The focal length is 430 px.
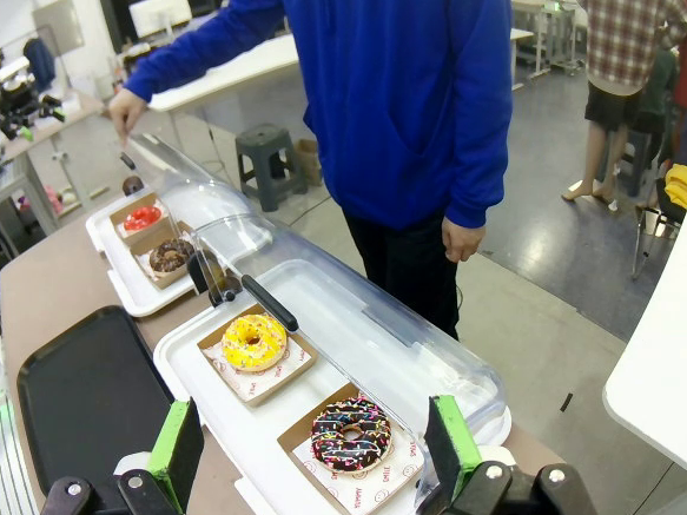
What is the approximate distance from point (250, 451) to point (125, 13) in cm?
558.7

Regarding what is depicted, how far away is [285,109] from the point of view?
3.78 metres

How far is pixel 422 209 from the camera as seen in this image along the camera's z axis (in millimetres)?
738

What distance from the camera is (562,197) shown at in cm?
228.8

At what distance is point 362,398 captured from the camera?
50.5 centimetres

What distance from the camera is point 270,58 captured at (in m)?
2.06

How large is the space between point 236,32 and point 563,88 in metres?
4.04

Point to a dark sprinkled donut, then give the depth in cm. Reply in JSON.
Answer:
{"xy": [351, 434], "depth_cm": 46.0}

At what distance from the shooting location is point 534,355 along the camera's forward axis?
4.829 ft

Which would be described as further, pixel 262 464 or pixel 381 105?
pixel 381 105

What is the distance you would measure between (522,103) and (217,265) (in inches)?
142.46

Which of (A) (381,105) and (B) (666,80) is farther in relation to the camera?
(B) (666,80)

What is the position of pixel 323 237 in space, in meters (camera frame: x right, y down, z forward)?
(-0.108, -0.109, 2.304)

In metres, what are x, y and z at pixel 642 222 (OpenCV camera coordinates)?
(1.656, -0.210, 1.955)

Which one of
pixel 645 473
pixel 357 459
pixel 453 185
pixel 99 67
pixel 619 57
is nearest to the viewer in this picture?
pixel 357 459

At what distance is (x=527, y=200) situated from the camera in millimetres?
2310

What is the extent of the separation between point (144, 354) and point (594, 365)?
59.06 inches

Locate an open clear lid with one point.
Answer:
[388,323]

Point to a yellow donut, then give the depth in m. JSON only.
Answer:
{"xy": [255, 341], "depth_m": 0.603}

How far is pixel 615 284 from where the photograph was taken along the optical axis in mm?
1717
